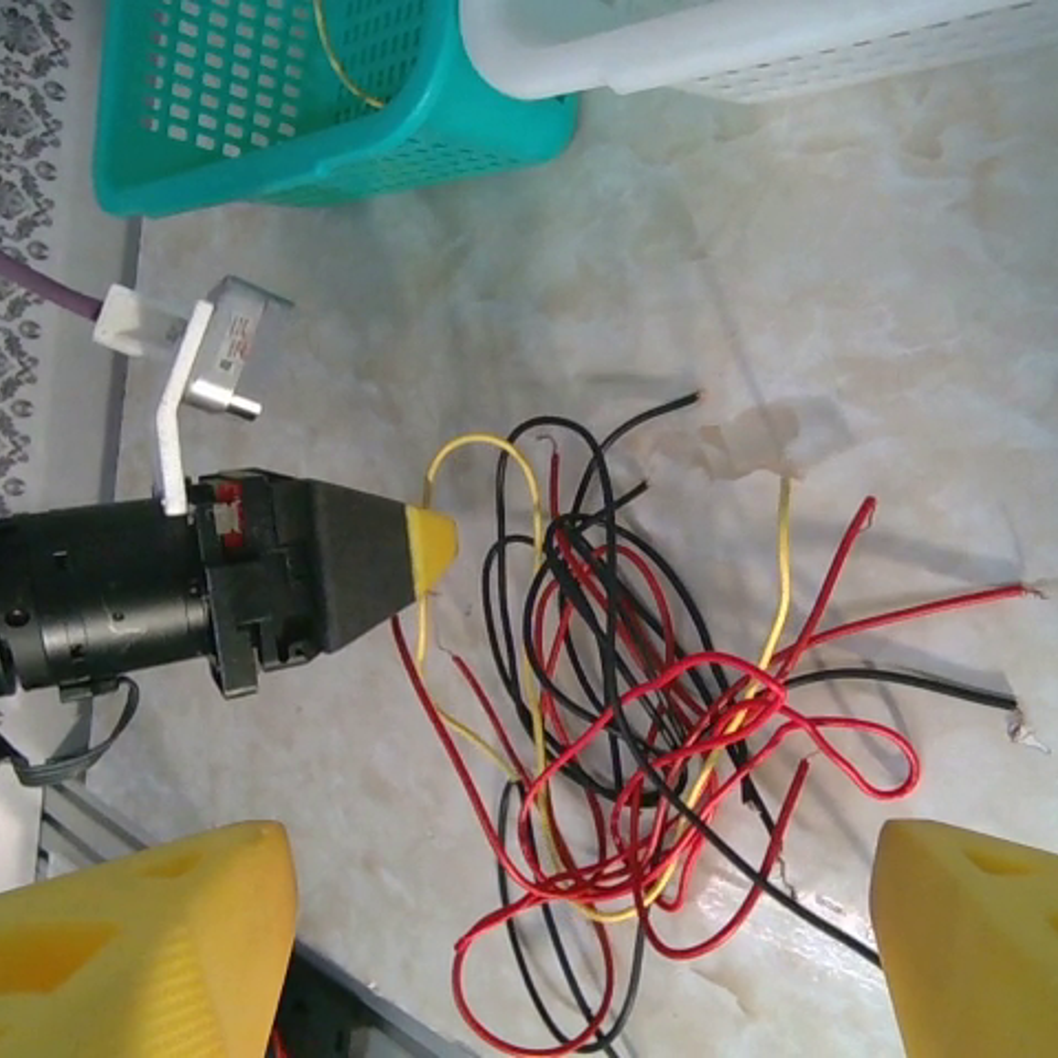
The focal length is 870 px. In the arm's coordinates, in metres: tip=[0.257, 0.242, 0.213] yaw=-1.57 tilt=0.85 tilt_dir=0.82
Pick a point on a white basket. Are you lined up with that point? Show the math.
White basket: at (732, 49)
Going straight down, the gripper lands at: (1031, 708)
Offset right in the image ≈ -0.032 m
Offset up in the image ≈ 0.160 m
Image right, in the arm's axes = (cos(yaw), sin(yaw)) = (cos(-1.57), sin(-1.57)) = (0.001, -1.000)
Image up, in the arm's axes = (-sin(yaw), cos(yaw)) = (1.000, 0.001)
Move = offset right * image right + offset up * image up = -0.032 * (0.001, -1.000) + 0.160 * (1.000, 0.001) = (0.160, 0.032) m
Target = tip + move = (0.257, 0.242) + (0.160, 0.032) = (0.417, 0.274) m
Distance to move = sqrt(0.160^2 + 0.032^2) = 0.163 m
Lined up (within 0.02 m)? 0.163 >= 0.02, so no
